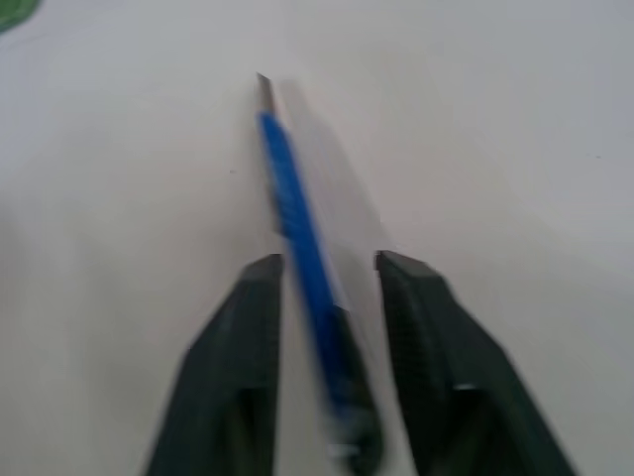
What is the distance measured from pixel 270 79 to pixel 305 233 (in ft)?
0.312

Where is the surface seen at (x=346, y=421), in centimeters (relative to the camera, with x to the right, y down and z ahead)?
(0.7, 3.9, 8.2)

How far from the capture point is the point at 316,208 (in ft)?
0.434

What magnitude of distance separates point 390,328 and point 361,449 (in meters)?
0.026

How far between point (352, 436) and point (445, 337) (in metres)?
0.033

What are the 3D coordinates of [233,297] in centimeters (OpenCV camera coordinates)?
(-1.5, 1.1, 7.5)

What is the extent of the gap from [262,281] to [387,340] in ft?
0.099

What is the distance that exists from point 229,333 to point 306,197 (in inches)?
2.87

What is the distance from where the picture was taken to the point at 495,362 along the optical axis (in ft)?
0.203

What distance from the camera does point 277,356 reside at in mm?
73

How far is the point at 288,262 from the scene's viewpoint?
11.5 centimetres

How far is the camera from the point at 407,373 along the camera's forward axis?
7.4cm

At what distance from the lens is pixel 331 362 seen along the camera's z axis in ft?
0.290

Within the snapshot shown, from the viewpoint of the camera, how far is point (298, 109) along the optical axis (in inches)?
6.41

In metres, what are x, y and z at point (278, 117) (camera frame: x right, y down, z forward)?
(-0.014, -0.050, 0.163)

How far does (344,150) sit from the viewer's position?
0.470 feet

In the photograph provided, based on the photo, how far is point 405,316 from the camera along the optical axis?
7.4 cm

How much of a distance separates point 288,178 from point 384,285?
6.2 centimetres
